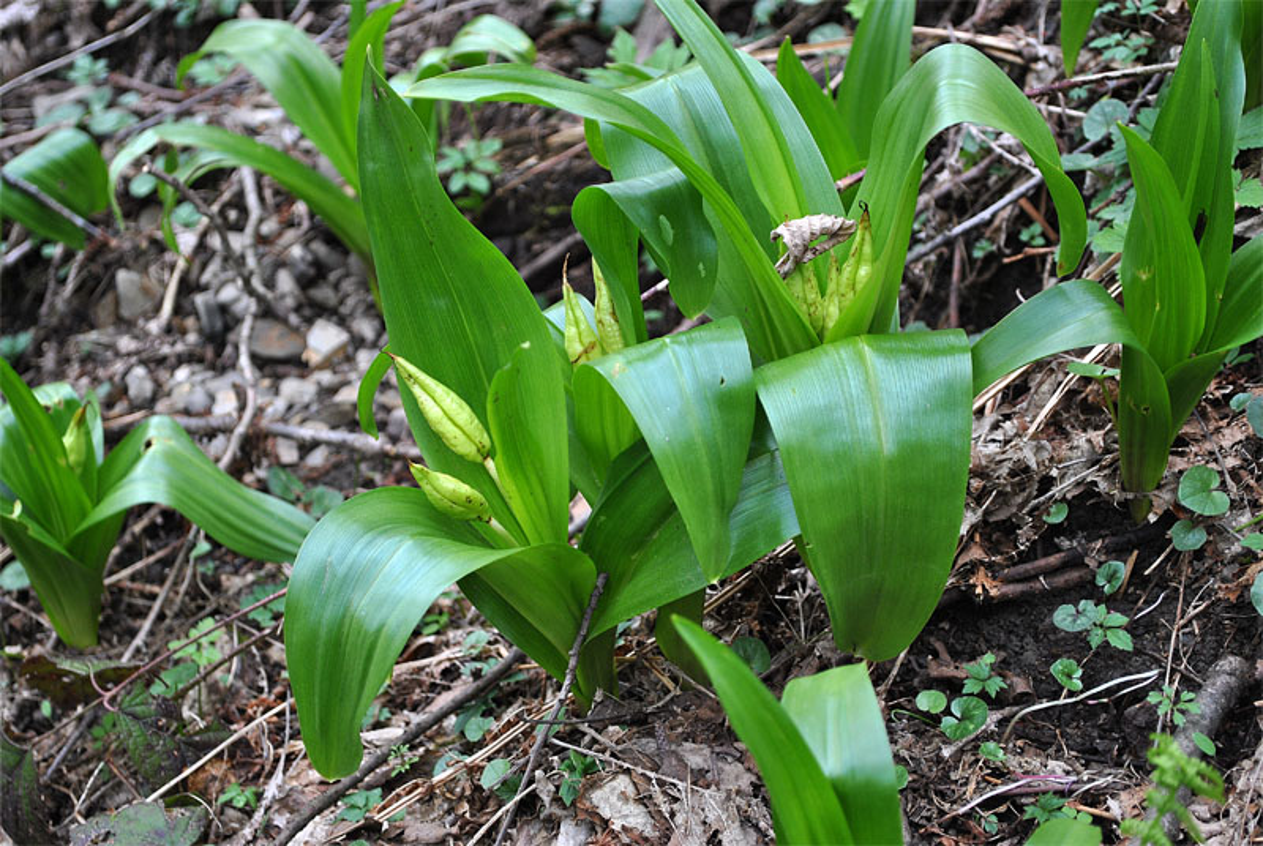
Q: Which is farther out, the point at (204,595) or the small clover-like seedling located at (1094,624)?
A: point at (204,595)
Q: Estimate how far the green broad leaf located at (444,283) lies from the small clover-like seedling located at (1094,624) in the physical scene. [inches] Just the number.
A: 9.5
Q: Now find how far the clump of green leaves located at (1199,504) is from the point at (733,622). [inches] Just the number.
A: 6.5
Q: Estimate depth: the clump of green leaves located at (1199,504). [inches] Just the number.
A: 19.4
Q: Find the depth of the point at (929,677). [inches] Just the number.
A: 19.9
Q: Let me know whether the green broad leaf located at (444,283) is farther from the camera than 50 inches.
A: no
